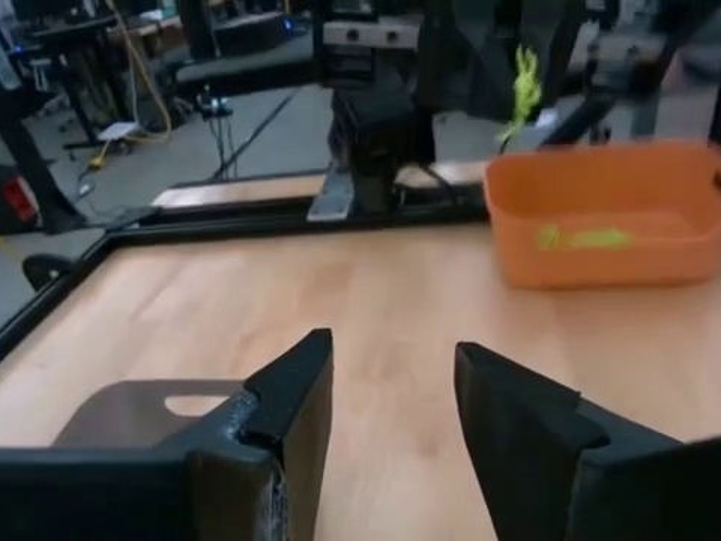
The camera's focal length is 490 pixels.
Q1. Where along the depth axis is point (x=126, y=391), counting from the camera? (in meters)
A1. 0.306 m

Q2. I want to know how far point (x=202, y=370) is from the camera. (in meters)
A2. 0.428 m

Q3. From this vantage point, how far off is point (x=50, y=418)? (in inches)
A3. 16.0 in

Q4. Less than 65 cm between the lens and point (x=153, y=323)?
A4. yes

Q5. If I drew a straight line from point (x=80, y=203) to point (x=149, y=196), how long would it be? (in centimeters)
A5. 56.4 cm

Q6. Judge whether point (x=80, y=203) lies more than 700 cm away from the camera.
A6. no

